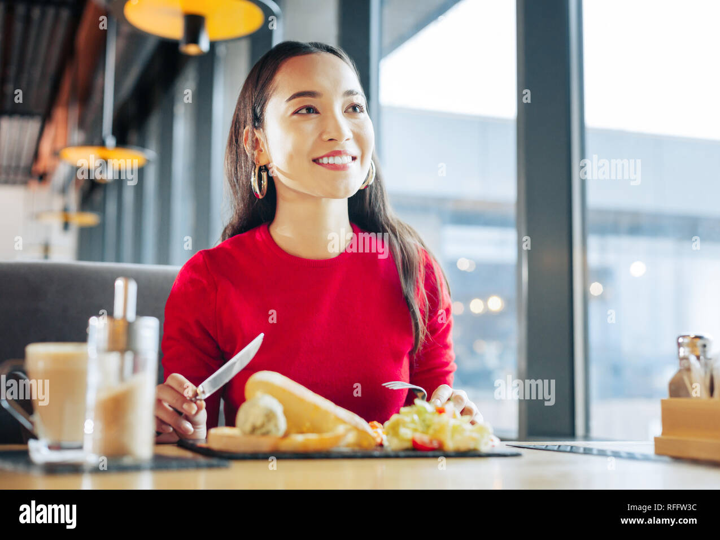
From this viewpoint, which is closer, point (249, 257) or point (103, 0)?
point (249, 257)

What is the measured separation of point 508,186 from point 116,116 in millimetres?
6833

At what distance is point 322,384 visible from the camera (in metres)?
1.33

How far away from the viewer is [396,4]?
297 cm

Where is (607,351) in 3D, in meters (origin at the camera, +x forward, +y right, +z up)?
(2.04, 0.67, -0.22)

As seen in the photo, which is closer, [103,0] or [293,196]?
[293,196]

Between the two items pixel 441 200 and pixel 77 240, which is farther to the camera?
pixel 77 240

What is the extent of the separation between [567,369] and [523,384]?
131 mm

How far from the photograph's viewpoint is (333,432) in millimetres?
916

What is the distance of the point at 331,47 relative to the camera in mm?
1426

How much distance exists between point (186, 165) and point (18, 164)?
21.9 feet

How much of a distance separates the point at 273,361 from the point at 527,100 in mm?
1223

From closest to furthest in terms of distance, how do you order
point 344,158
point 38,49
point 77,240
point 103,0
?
1. point 344,158
2. point 103,0
3. point 38,49
4. point 77,240

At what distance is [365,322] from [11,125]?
8758 mm

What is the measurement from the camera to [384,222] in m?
1.50

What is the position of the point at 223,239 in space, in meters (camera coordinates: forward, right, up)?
(1.57, -0.28, 0.06)

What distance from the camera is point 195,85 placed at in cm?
485

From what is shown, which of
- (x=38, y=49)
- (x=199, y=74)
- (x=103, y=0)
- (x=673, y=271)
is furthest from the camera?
(x=38, y=49)

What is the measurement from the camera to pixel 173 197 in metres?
5.61

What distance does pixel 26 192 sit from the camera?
39.6 ft

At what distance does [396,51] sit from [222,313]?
188cm

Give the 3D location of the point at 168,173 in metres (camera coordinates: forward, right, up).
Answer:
(5.71, -1.46, 0.73)

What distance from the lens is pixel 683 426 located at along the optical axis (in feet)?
3.30
